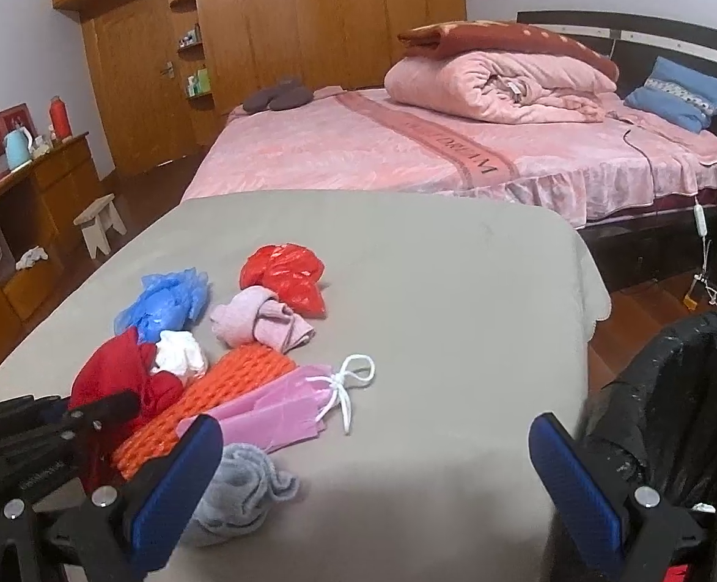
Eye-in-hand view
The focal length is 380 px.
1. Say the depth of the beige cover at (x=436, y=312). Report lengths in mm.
275mm
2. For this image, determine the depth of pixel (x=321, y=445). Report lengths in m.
0.20m
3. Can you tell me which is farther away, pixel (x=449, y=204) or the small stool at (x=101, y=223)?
the small stool at (x=101, y=223)
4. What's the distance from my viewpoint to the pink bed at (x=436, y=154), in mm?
785mm
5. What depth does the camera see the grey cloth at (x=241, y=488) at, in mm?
139mm
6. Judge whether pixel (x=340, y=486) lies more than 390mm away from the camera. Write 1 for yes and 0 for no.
0
